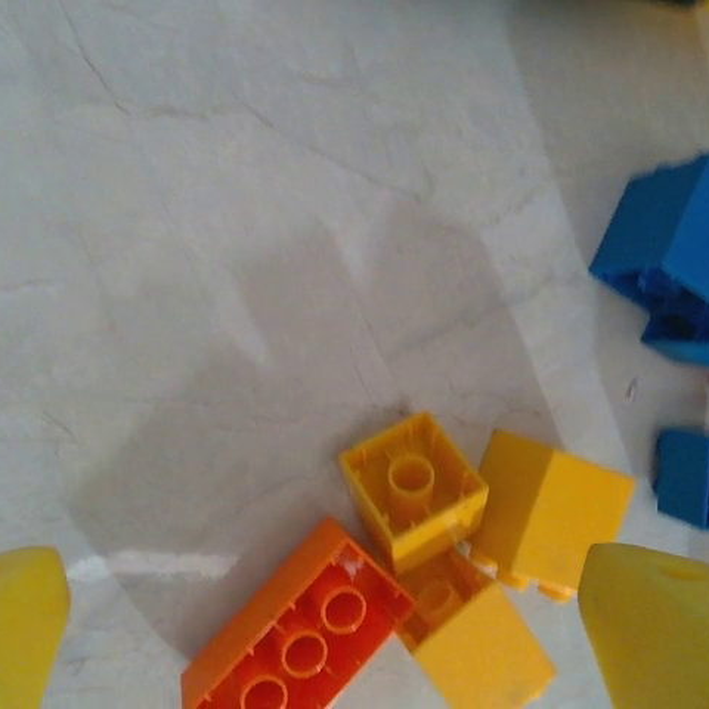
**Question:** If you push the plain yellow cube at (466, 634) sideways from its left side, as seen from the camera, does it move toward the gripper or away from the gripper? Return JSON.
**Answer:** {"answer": "away from the gripper"}

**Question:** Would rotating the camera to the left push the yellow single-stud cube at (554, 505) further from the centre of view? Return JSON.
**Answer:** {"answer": "yes"}

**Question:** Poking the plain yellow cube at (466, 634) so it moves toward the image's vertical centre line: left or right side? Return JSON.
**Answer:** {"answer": "right"}

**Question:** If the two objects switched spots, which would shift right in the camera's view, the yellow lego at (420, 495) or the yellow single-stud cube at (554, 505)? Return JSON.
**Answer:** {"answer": "the yellow lego"}

